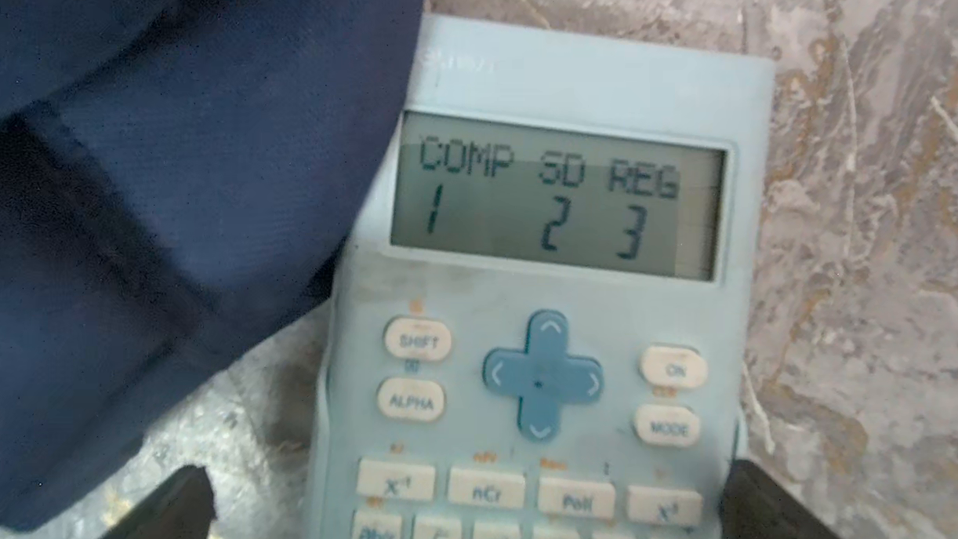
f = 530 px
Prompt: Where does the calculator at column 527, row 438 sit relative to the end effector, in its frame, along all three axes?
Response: 13 mm right, 8 mm up, 3 mm forward

